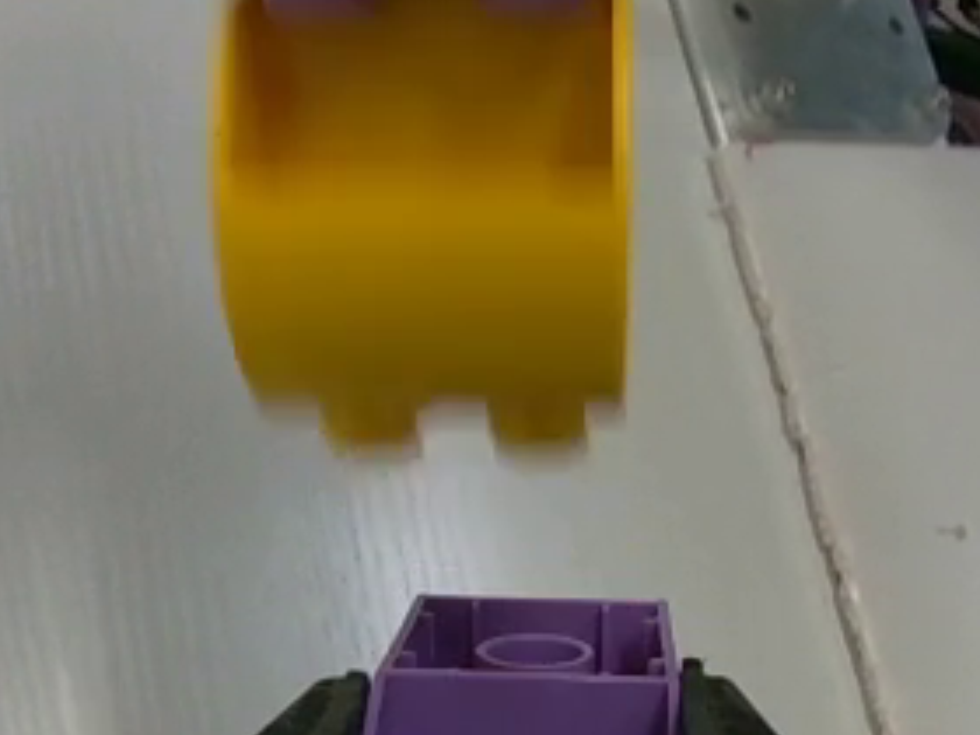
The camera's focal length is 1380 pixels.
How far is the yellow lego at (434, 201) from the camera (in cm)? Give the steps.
Actual span: about 3.1 cm
Edge pixels: (215, 201), (628, 201)
Apparent span = 628 - 215 = 413 px
Distance from the camera = focal length * actual span / apparent span = 1380 * 3.1 / 413 = 10.4 cm
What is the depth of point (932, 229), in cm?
41.2
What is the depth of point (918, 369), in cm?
39.2
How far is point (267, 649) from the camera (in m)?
0.289
